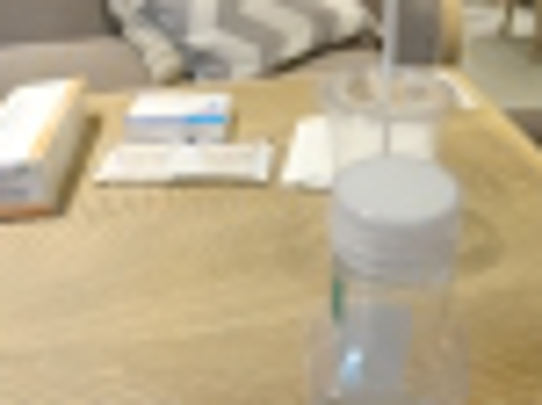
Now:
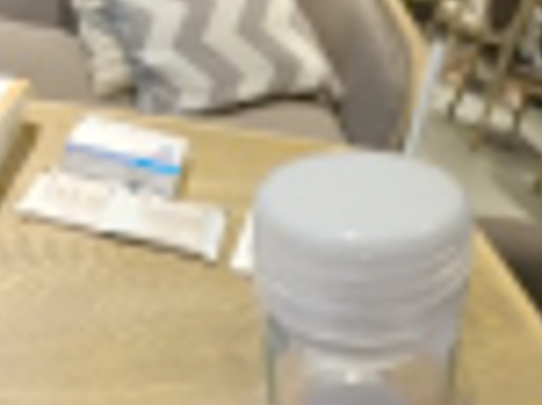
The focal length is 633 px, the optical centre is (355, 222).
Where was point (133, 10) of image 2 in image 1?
[171, 3]
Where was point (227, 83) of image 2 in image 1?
[273, 46]
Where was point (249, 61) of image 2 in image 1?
[289, 22]
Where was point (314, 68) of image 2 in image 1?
[351, 15]
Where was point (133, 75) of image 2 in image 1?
[186, 61]
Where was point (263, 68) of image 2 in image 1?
[304, 26]
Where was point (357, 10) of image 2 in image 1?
out of view
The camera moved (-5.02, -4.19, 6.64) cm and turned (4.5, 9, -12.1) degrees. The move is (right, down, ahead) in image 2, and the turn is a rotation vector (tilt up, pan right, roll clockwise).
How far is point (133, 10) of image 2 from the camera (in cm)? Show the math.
Same point in image 1: (171, 3)
Lens distortion: too large to triangulate
Depth by eye ≈ 111.0 cm
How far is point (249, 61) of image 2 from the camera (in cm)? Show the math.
Same point in image 1: (289, 22)
Lens distortion: too large to triangulate
Depth by eye ≈ 117.5 cm
